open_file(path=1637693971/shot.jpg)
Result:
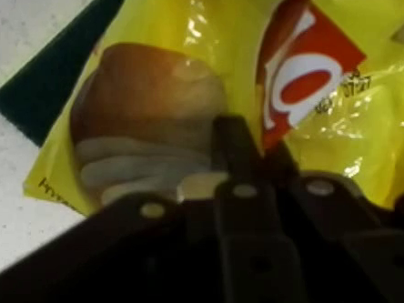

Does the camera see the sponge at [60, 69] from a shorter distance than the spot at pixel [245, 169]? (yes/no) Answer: No.
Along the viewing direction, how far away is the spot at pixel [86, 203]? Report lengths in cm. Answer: 17.0 centimetres.
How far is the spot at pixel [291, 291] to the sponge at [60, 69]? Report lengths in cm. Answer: 20.5 centimetres.
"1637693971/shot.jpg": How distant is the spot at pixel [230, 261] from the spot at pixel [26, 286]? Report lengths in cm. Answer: 3.1 centimetres.
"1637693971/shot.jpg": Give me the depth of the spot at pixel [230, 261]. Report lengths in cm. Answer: 10.2 centimetres.
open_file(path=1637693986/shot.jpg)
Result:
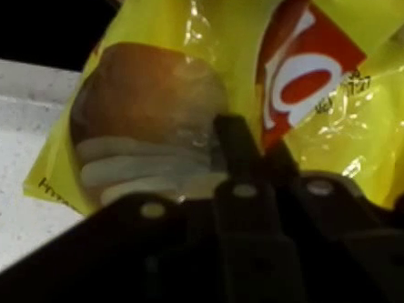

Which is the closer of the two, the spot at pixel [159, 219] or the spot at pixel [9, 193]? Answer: The spot at pixel [159, 219].
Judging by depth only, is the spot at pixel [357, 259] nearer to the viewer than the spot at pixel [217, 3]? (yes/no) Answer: Yes.
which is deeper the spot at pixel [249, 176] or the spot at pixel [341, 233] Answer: The spot at pixel [249, 176].
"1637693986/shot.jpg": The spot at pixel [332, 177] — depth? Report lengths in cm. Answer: 13.7 centimetres.
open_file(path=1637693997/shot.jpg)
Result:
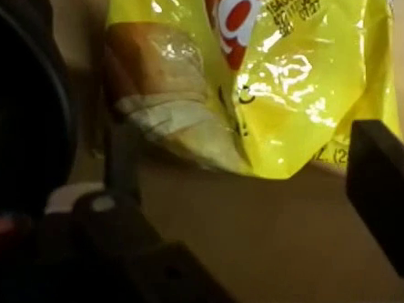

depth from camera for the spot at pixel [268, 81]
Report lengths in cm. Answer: 23.9 centimetres.
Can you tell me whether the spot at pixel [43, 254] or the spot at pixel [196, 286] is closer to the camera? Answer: The spot at pixel [196, 286].
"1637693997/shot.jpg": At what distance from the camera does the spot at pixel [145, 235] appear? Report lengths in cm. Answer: 11.7 centimetres.
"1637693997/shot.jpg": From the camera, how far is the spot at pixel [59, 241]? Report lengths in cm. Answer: 12.0 centimetres.
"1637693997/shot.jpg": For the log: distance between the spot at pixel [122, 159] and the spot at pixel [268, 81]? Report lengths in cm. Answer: 10.7 centimetres.
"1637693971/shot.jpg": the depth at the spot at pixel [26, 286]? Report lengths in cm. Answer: 10.0 centimetres.
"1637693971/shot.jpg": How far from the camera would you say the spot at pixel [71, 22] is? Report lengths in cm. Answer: 27.7 centimetres.
